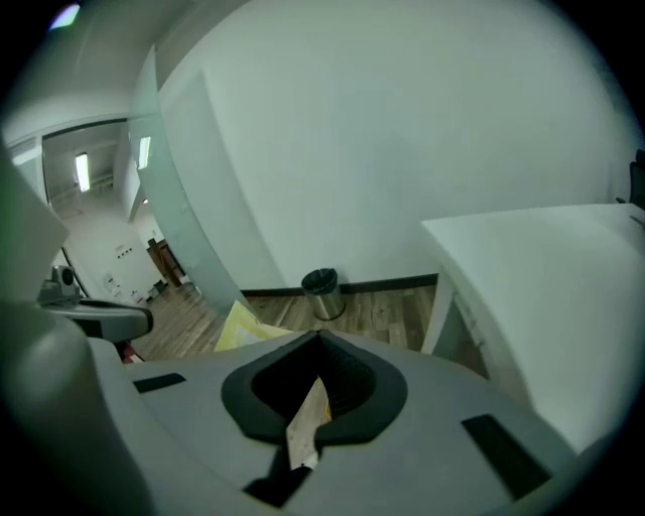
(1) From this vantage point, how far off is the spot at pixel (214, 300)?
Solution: 1.13m
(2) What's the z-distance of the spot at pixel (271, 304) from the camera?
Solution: 1.36m
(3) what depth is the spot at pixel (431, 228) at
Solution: 0.17m
